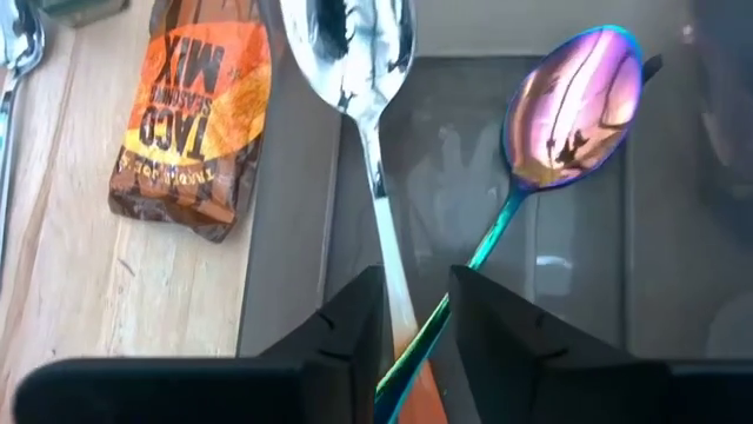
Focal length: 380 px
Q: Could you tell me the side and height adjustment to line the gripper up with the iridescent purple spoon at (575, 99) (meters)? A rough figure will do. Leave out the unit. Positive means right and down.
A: (0.06, -0.05)
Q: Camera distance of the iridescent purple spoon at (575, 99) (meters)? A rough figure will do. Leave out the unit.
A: 0.14
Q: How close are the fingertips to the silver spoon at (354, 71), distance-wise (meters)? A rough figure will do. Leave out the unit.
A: 0.07
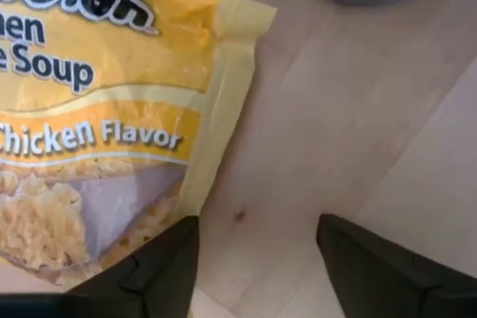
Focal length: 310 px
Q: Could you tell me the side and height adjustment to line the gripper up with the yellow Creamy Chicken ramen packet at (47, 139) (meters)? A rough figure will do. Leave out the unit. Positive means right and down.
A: (-0.06, -0.03)
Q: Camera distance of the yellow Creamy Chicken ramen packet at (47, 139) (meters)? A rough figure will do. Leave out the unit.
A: 0.09
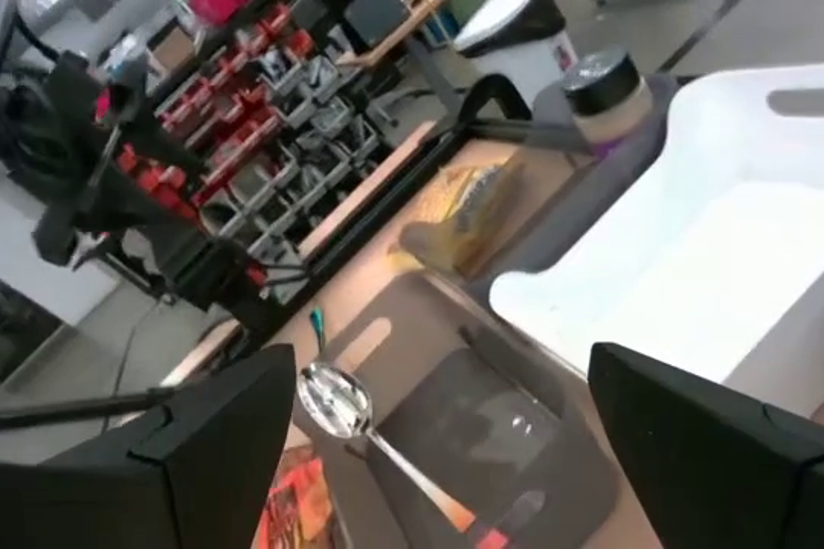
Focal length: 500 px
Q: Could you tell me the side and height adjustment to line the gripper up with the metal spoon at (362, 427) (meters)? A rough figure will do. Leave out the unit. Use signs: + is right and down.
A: (-0.03, 0.16)
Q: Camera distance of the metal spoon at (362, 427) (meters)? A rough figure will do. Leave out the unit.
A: 0.34
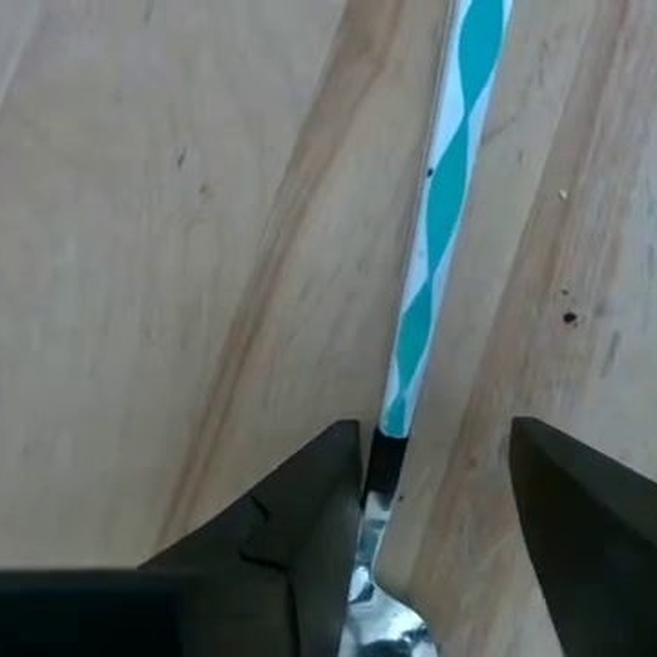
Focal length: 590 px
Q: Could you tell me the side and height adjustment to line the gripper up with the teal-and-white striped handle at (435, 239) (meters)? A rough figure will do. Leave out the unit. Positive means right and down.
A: (0.00, -0.04)
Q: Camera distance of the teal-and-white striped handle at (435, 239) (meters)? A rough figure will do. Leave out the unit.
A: 0.10
